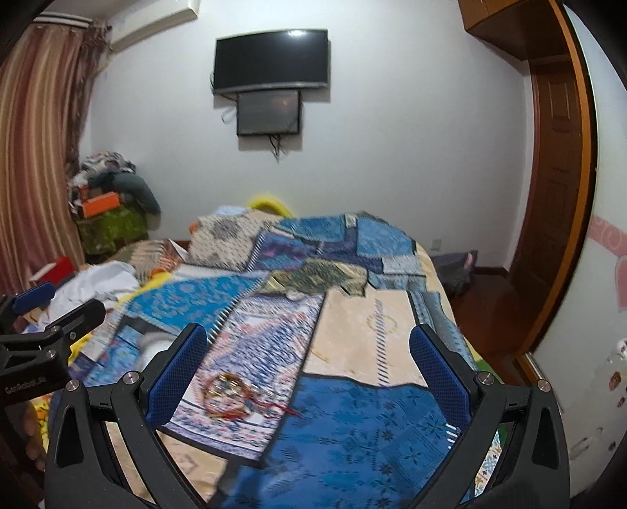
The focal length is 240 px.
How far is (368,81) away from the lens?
1.179 metres

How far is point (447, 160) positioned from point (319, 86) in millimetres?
972

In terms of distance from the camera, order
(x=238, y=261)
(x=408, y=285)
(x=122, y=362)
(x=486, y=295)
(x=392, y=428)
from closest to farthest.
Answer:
(x=392, y=428), (x=122, y=362), (x=408, y=285), (x=238, y=261), (x=486, y=295)

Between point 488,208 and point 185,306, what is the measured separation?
2.022m

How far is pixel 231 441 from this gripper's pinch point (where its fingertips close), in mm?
146

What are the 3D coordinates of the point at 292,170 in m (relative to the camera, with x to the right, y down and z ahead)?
(-0.081, -0.570, 1.477)

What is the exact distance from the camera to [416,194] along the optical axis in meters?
1.489

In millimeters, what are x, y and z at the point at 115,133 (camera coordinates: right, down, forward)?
(-1569, -1040, 1326)

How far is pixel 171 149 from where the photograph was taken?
1.417 meters

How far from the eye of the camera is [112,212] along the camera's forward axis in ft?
3.981

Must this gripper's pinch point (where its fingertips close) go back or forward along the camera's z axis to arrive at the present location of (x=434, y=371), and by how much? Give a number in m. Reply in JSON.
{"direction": "back", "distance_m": 0.049}

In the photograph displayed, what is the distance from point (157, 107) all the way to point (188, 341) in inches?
76.88

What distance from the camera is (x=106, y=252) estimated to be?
49.61 inches

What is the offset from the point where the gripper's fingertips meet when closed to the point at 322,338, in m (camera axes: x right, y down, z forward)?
(0.023, 0.075, 0.200)

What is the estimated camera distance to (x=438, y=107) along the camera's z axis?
119.8 centimetres

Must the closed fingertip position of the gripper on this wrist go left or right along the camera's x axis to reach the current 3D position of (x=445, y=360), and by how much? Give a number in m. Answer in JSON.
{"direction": "right", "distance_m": 0.052}

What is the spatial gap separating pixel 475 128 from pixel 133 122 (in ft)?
8.392

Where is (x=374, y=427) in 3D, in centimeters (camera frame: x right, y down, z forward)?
(6.5, 15.9, 18.2)

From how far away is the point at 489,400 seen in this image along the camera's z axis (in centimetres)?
4.9

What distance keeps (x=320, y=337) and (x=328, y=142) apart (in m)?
1.353

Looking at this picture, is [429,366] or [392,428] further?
[392,428]

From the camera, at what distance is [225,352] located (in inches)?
13.37

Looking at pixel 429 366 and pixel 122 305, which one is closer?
pixel 429 366

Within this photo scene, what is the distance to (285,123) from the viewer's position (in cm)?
128.1

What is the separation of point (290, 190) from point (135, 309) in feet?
4.255

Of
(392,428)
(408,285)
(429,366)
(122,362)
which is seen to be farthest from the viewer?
(408,285)

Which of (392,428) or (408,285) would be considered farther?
(408,285)
